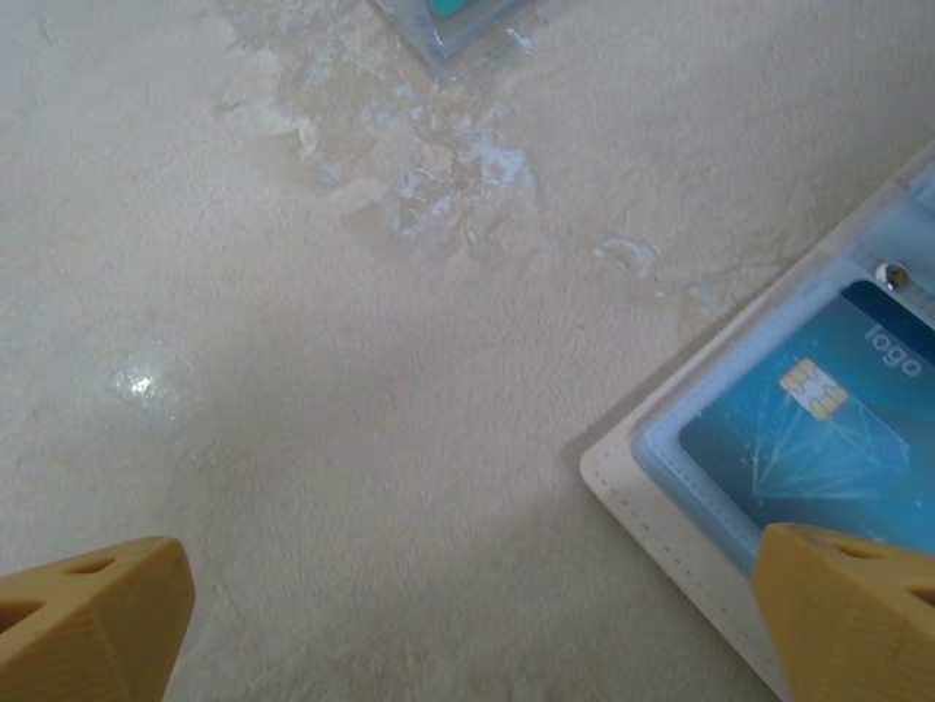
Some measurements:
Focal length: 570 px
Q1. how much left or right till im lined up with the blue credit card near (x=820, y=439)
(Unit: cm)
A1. 7.1 centimeters to the right, more or less.

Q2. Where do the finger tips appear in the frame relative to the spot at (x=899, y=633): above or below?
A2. In the frame, the finger tips are above the spot at (x=899, y=633).

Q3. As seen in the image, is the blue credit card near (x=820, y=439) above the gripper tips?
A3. Yes.

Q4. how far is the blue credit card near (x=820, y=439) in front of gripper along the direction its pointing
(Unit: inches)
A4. 1.0 inches ahead.

